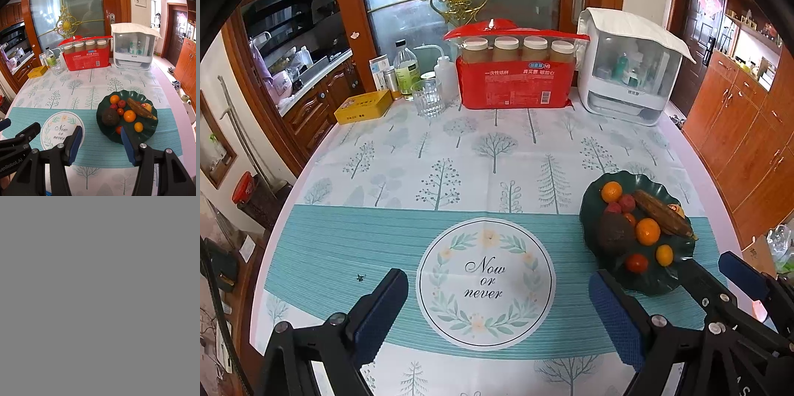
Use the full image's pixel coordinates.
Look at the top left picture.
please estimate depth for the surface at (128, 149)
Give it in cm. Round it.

roughly 8 cm

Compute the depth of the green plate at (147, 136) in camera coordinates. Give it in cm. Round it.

roughly 26 cm

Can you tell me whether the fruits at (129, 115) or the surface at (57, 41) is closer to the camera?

the fruits at (129, 115)

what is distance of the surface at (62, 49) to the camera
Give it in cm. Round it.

roughly 48 cm

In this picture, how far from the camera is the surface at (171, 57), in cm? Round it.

roughly 204 cm

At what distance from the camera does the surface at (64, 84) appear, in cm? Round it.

roughly 53 cm

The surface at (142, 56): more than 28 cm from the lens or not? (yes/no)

yes

